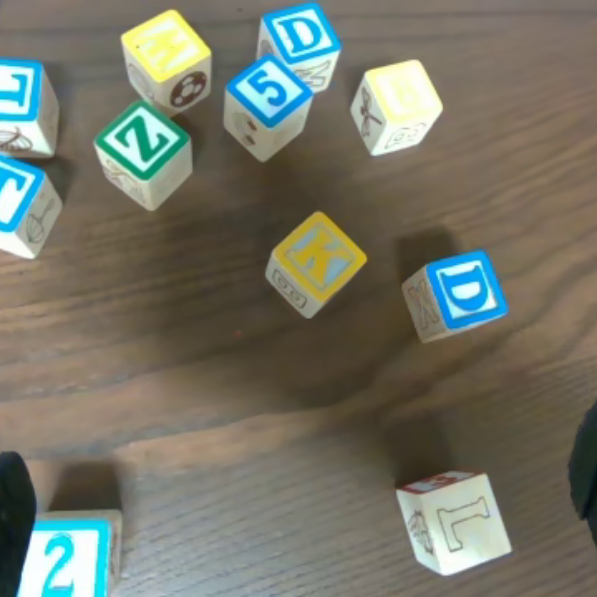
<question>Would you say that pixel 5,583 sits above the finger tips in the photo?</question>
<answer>Nope</answer>
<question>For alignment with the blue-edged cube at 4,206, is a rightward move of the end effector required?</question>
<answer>Nope</answer>
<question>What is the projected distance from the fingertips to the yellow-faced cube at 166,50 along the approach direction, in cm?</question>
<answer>19.3 cm</answer>
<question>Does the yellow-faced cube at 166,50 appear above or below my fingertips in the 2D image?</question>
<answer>Above</answer>
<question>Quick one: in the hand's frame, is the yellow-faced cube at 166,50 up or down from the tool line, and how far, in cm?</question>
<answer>Up: 7.2 cm</answer>
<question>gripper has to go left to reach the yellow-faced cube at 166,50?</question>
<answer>Yep</answer>
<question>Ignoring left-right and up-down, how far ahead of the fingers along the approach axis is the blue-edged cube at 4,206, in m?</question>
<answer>0.133 m</answer>
